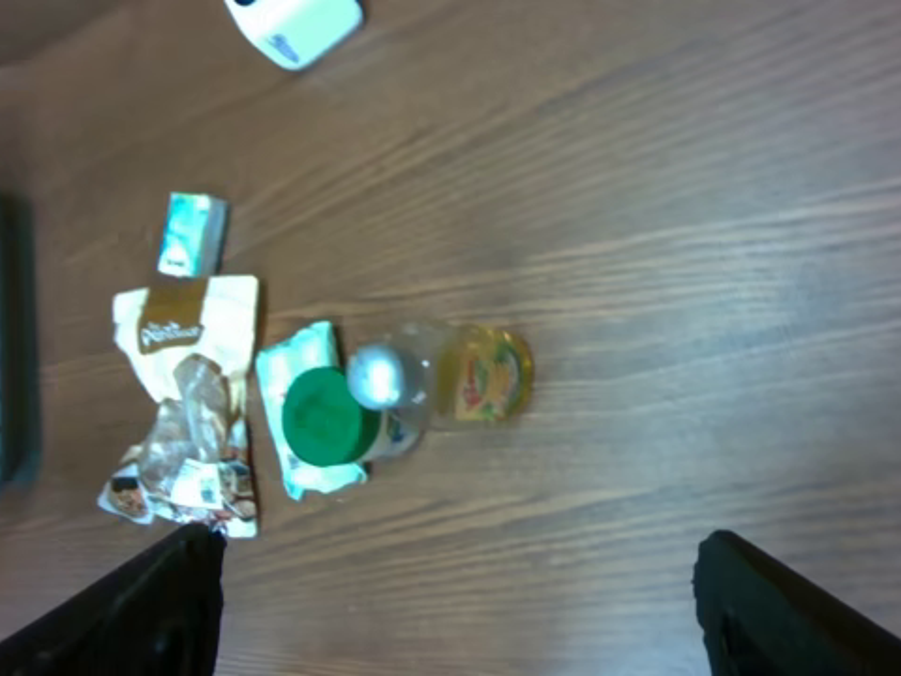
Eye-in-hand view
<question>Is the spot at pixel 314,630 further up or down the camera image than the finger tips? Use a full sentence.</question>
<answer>The spot at pixel 314,630 is further down in the camera image.</answer>
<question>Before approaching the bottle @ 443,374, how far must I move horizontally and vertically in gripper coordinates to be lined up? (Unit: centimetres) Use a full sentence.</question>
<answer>Move 1.6 cm to the left and 7.8 cm down.</answer>
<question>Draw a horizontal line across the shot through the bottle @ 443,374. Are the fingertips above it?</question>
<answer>No.</answer>
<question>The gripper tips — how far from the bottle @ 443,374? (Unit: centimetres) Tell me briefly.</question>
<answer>Distance from the fingertips to the bottle @ 443,374: 22.1 cm.</answer>
